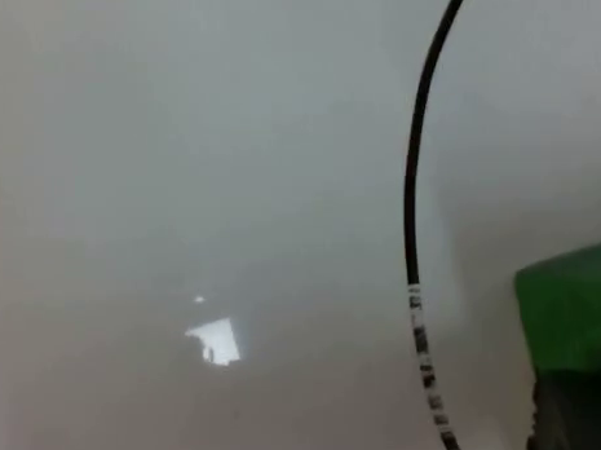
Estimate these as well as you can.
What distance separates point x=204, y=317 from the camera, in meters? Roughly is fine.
Its depth is about 0.13 meters.
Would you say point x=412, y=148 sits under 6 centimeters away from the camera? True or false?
false
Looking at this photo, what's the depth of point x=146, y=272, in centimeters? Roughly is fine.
Close to 13 centimeters.
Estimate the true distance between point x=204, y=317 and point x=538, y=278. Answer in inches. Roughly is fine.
Just about 2 inches.
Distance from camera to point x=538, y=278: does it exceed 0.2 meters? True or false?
false
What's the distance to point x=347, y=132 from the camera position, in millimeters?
Its depth is about 143 millimeters.
